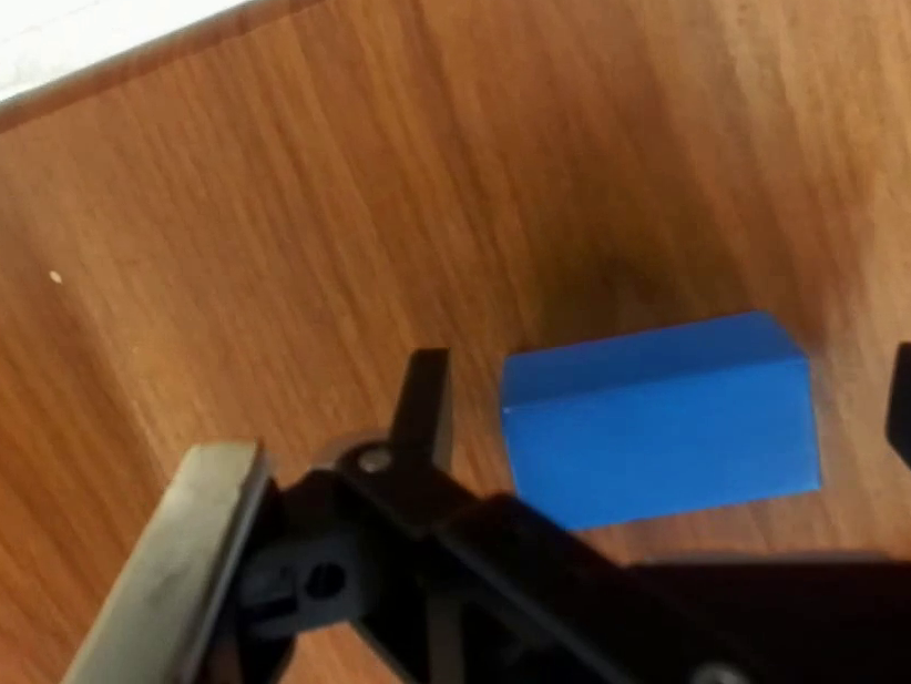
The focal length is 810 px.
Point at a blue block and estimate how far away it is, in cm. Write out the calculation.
Location: (657, 419)
Edges: (507, 450), (810, 395)
Size in pixels = sqrt((810 - 507)**2 + (450 - 395)**2) = 308 px
Actual size ~ 5.8 cm
Depth = focal length * actual size / size in pixels = 810 * 5.8 / 308 = 15.3 cm
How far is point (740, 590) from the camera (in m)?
0.091
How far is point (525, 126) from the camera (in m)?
0.170
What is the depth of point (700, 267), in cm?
17.7
